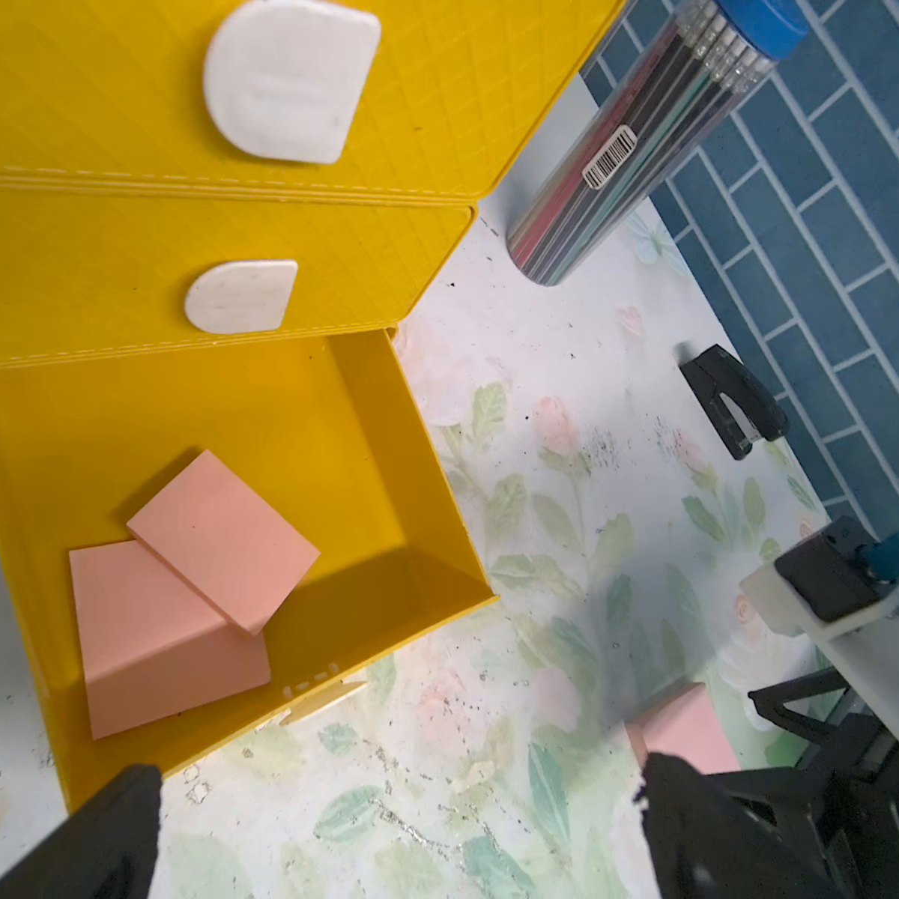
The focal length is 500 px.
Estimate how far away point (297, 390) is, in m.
0.30
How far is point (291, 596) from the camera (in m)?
0.27
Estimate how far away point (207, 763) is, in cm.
23.0
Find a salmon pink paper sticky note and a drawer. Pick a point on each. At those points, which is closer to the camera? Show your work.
Salmon pink paper sticky note: pixel (210, 526), depth ≈ 24.8 cm
Drawer: pixel (15, 273), depth ≈ 13.9 cm
Compare the depths: 13.9 < 24.8
Answer: drawer
